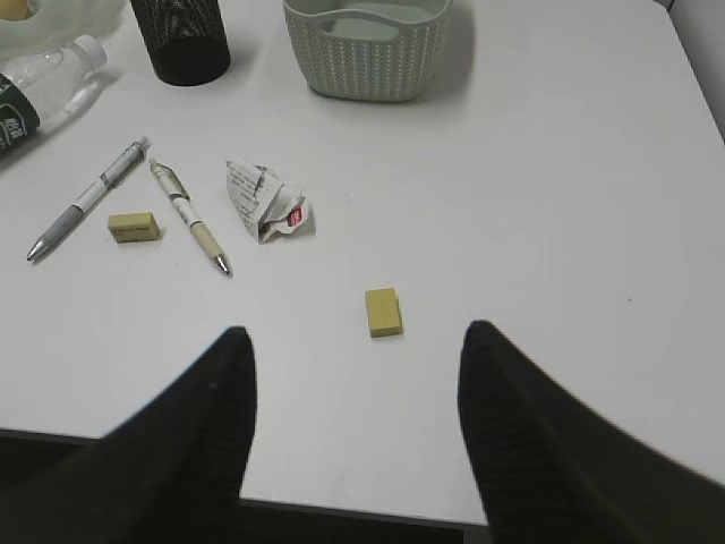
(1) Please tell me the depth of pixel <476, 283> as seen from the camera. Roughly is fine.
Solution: 0.40 m
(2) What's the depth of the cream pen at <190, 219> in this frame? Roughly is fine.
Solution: 0.44 m
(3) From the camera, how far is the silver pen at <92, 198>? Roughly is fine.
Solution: 0.46 m
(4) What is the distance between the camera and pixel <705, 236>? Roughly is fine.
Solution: 0.43 m
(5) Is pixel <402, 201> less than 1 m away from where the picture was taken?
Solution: yes
